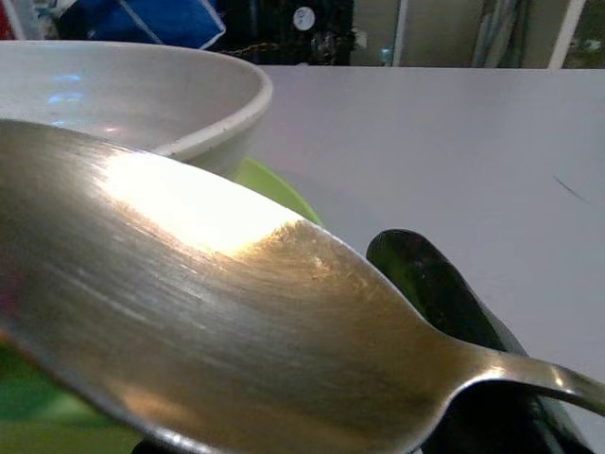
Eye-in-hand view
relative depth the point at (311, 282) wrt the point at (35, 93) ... -9.4 centimeters.
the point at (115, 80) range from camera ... 16.9 centimeters.
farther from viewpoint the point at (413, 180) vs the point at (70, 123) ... The point at (413, 180).
